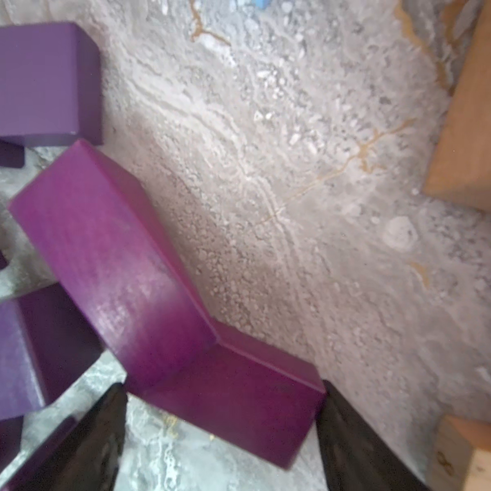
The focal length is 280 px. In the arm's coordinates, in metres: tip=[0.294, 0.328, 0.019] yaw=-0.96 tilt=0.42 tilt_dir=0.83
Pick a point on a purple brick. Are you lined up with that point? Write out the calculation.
Purple brick: at (239, 404)
Where the gripper would land: (217, 398)
Gap right in the image ≈ 0.007 m
Gap up in the image ≈ 0.005 m (measured in the arm's xy plane; from this camera angle, the point appears below the landing spot)
Image right, in the arm's axes = (cos(yaw), sin(yaw)) = (cos(-0.96), sin(-0.96)) = (0.574, -0.819)
Image up, in the arm's axes = (-sin(yaw), cos(yaw)) = (0.819, 0.574)
Move = gap right × image right + gap up × image up = 0.007 × (0.574, -0.819) + 0.005 × (0.819, 0.574) = (0.008, -0.003) m
Goal = tip + move = (0.294, 0.328) + (0.008, -0.003) = (0.302, 0.325) m
Distance to move = √(0.008² + (-0.003)²) = 0.009 m
Lined up (within 0.02 m)? 0.009 < 0.02, so yes
